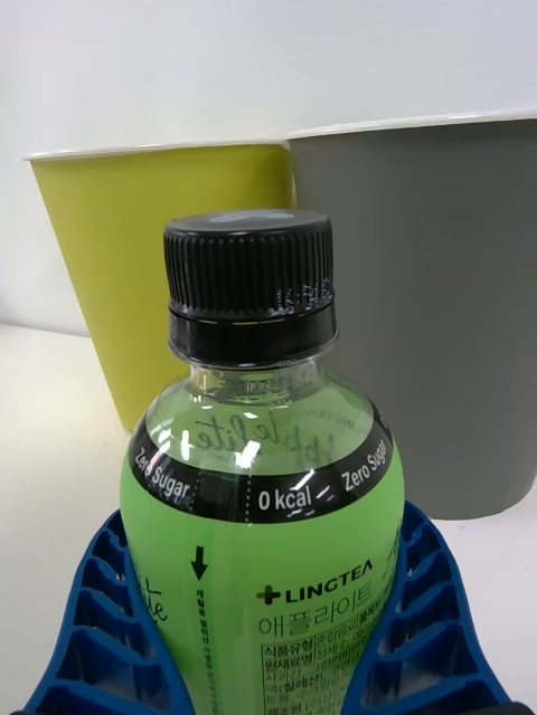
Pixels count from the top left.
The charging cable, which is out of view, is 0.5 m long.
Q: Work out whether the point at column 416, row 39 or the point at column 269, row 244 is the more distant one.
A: point at column 416, row 39
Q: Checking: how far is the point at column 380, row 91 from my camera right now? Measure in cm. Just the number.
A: 34.7
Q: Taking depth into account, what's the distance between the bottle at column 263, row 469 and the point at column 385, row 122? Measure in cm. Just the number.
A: 35.9
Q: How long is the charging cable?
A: The charging cable is 0.5 m long.
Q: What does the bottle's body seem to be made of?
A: It seems to be made of clear plastic.
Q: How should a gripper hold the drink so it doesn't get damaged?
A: Gently around the sides, without squeezing hard.
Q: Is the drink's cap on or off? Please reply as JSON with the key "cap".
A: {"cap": "on"}
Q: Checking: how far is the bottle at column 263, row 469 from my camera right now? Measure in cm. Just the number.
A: 8.5
